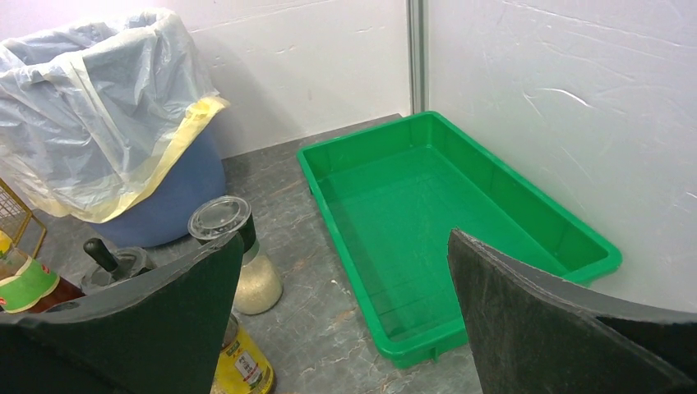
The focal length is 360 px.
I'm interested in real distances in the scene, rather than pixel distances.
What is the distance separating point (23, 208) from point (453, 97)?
31.69 inches

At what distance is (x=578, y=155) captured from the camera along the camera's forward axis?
37.6cm

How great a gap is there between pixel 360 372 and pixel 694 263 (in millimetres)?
300

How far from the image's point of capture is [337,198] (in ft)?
1.81

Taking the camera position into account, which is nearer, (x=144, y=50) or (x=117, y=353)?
(x=117, y=353)

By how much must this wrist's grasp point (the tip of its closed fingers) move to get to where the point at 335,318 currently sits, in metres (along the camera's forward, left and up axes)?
(0.241, 0.011, -0.116)

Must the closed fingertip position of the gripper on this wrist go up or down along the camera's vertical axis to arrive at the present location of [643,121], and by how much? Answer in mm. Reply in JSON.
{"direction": "up", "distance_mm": 83}

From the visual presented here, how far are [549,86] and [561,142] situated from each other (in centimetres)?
6.3

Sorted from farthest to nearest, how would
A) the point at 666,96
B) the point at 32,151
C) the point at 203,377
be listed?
the point at 32,151 > the point at 666,96 > the point at 203,377

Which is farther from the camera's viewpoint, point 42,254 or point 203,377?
point 42,254

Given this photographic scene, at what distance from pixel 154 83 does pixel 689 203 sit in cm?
51.1

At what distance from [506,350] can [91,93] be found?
1.346ft

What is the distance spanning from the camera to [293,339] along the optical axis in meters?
0.38

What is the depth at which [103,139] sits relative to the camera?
0.38 meters

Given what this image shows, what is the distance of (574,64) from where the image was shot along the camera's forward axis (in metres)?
0.35

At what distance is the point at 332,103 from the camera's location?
0.71 metres

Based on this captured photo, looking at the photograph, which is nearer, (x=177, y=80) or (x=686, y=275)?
(x=686, y=275)

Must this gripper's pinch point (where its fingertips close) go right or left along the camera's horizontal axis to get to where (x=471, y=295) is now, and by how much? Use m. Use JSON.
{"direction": "right", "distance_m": 0.044}

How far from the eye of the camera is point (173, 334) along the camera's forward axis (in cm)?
9.2

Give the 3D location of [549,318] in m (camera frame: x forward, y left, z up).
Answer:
(0.075, -0.043, -0.026)

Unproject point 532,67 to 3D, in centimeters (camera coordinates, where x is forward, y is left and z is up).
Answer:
(40.8, -21.5, 15.1)

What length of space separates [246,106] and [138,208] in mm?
299

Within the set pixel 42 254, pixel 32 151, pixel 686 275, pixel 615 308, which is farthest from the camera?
pixel 42 254

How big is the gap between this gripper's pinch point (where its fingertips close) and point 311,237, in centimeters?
35.2

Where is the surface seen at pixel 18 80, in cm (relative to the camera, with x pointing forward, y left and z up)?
(32.1, 29.9, 10.6)

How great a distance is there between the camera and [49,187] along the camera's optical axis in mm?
403

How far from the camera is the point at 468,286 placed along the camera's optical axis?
0.410 ft
